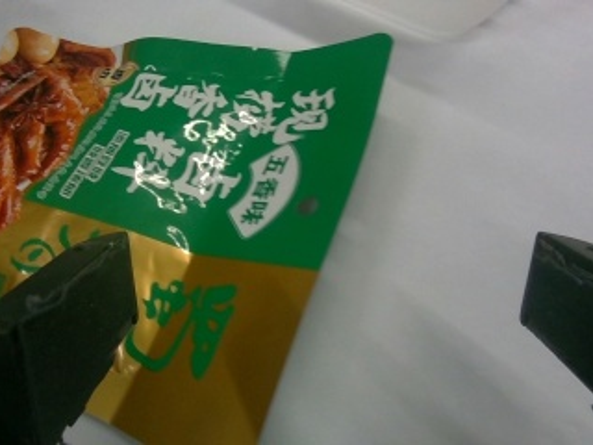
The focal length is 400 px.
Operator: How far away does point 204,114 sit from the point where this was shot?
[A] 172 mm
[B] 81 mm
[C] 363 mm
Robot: [A]
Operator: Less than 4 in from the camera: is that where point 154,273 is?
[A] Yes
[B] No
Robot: [B]
